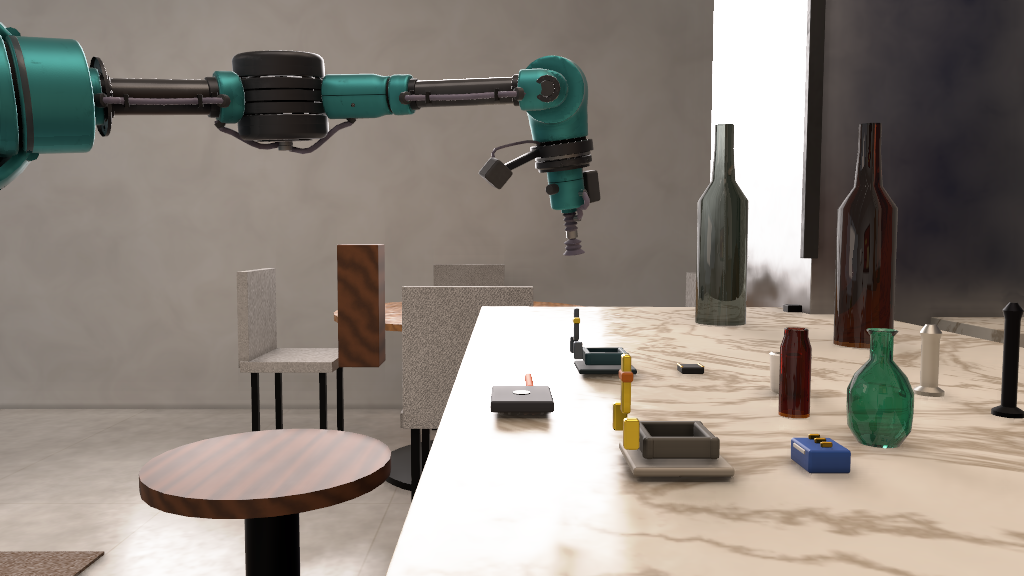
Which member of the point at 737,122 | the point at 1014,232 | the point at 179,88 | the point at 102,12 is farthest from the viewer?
the point at 102,12

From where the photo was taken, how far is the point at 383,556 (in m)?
2.573

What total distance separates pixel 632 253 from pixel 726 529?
14.382 feet

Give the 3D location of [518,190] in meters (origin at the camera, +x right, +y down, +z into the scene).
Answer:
(0.041, -0.609, 4.692)

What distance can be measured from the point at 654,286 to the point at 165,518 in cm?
303.0

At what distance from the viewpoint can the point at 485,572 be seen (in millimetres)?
349

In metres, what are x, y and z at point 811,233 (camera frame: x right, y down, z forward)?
(0.607, -0.110, 1.522)

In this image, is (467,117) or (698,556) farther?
(467,117)

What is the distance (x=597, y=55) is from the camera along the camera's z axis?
464.1 centimetres

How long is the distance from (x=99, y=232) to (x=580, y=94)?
15.491 ft

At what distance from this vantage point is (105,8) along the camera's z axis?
460.0 centimetres

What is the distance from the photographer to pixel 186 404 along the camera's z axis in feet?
15.637

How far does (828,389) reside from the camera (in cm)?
77.5

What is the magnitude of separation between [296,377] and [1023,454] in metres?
4.582

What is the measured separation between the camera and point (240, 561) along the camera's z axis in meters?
2.530

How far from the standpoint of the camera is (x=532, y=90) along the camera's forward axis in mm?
752

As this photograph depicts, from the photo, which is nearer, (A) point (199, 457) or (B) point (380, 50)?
(A) point (199, 457)

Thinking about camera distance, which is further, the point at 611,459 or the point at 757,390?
the point at 757,390

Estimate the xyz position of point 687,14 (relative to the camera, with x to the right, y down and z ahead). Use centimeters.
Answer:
(108.2, -168.6, 462.8)

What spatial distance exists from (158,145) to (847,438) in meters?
4.858

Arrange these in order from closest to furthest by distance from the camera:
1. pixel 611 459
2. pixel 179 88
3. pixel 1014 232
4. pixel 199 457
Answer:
pixel 611 459 < pixel 179 88 < pixel 199 457 < pixel 1014 232

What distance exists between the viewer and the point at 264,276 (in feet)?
12.239

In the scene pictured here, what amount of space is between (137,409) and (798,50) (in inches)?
178.04
